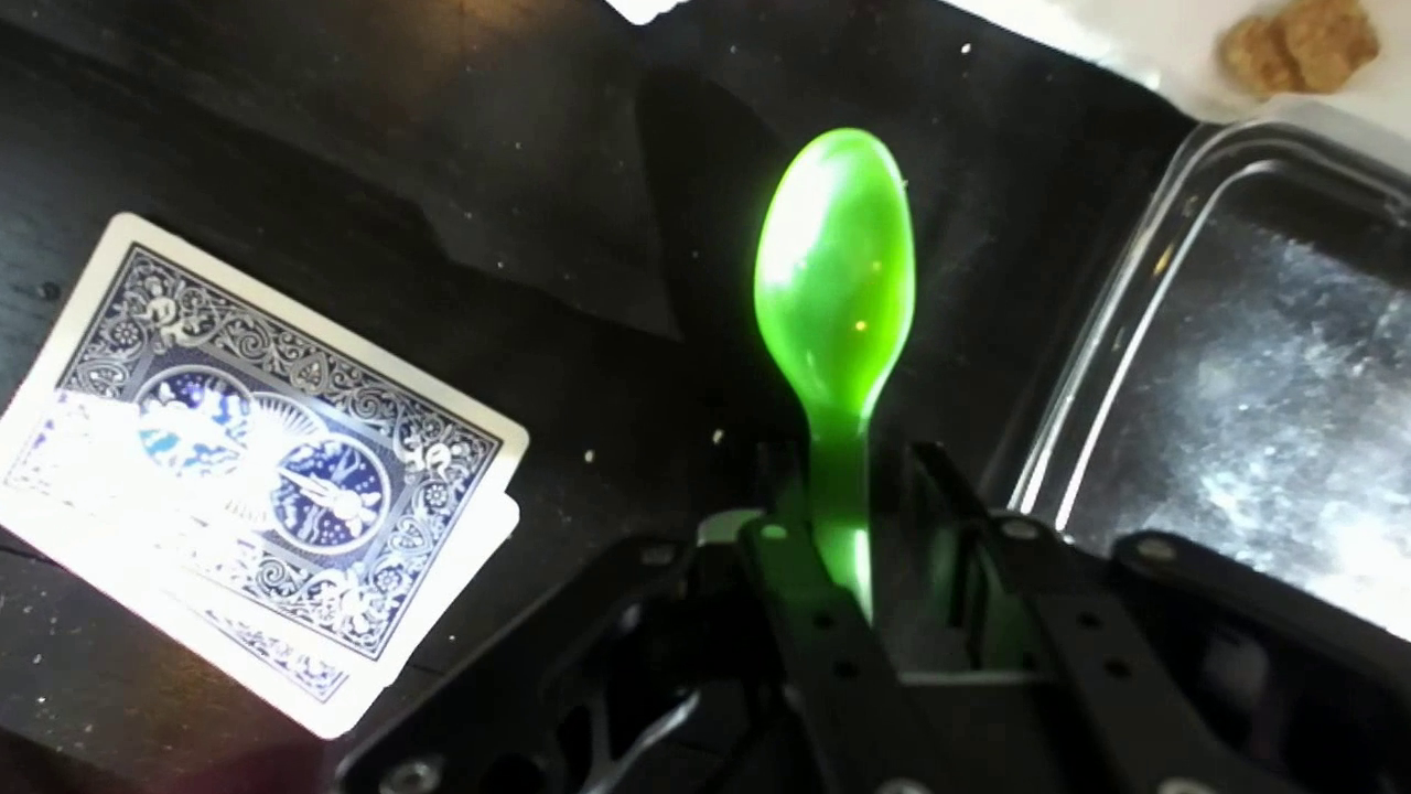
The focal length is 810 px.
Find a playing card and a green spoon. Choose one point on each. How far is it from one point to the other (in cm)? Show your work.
Playing card: at (271, 464), depth ≈ 16.5 cm
Green spoon: at (835, 266), depth ≈ 15.0 cm
Offset in the image plane ≈ 11.9 cm
Depth offset = 16.5 - 15.0 = 1.5 cm
Total distance = √(offset in the image plane² + depth offset²) = √(11.9² + 1.5²) = 12.0 cm
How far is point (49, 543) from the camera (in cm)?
16.4
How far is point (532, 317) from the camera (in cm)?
16.7
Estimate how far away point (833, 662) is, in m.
0.090
